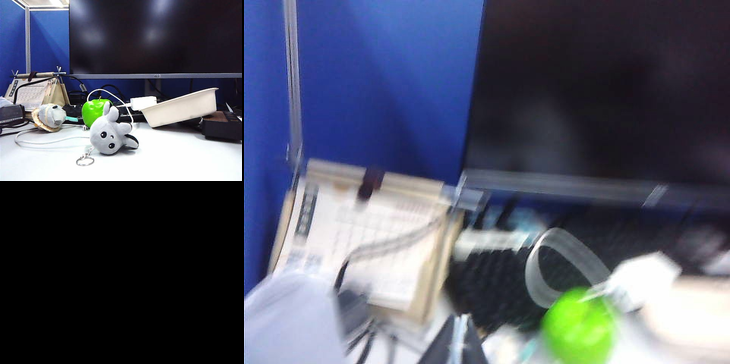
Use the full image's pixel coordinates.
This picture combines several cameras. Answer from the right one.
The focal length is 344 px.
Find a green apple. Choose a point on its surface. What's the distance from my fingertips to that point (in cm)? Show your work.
Where the fingertips would meet: at (459, 320), depth ~ 9.5 cm
Green apple: at (578, 328), depth ~ 36.3 cm
Forward = object depth - fingertip depth = 36.3 - 9.5 = 26.8 cm
Right of the fingertips ~ 9.8 cm
Down from the fingertips ~ 11.5 cm
Straight-line distance = sqrt(forward**2 + right**2 + down**2) = sqrt(26.8**2 + 9.8**2 + 11.5**2) = 30.8 cm
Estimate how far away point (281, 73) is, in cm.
40.5
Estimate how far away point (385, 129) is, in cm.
55.6
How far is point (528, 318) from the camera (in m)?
0.414
